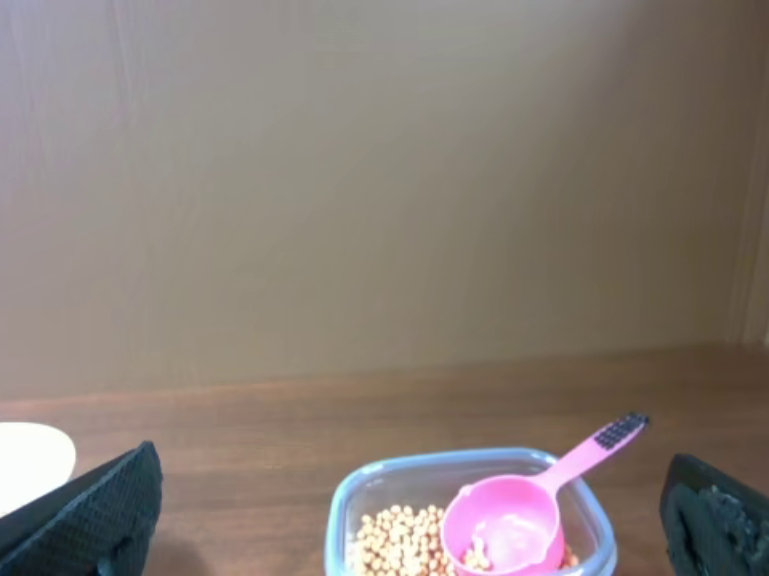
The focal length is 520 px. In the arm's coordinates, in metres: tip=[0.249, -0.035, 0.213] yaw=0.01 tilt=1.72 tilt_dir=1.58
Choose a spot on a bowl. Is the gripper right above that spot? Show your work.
Bowl: at (412, 480)
Spot straight below the gripper: below the image
Gap right in the image ~ -0.010 m
Gap up in the image ~ 0.220 m
Image right, in the arm's axes = (cos(yaw), sin(yaw)) = (cos(0.01), sin(0.01)) = (1.000, 0.010)
Image up, in the arm's axes = (-sin(yaw), cos(yaw)) = (-0.010, 1.000)
Move = gap right * image right + gap up * image up = -0.010 * (1.000, 0.010) + 0.220 * (-0.010, 1.000) = (-0.012, 0.220) m
Target = tip + move = (0.249, -0.035) + (-0.012, 0.220) = (0.237, 0.185) m
Length of the move = sqrt((-0.012)**2 + 0.220**2) = 0.220 m
Lined up (within 0.02 m)? 0.220 >= 0.02, so no
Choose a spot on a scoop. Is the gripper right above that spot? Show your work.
Scoop: at (502, 519)
Spot straight below the gripper: below the image
Gap right in the image ~ 0.049 m
Gap up in the image ~ 0.203 m
Image right, in the arm's axes = (cos(yaw), sin(yaw)) = (cos(0.01), sin(0.01)) = (1.000, 0.010)
Image up, in the arm's axes = (-sin(yaw), cos(yaw)) = (-0.010, 1.000)
Move = gap right * image right + gap up * image up = 0.049 * (1.000, 0.010) + 0.203 * (-0.010, 1.000) = (0.047, 0.203) m
Target = tip + move = (0.249, -0.035) + (0.047, 0.203) = (0.296, 0.168) m
Length of the move = sqrt(0.047**2 + 0.203**2) = 0.208 m
Lined up (within 0.02 m)? 0.208 >= 0.02, so no
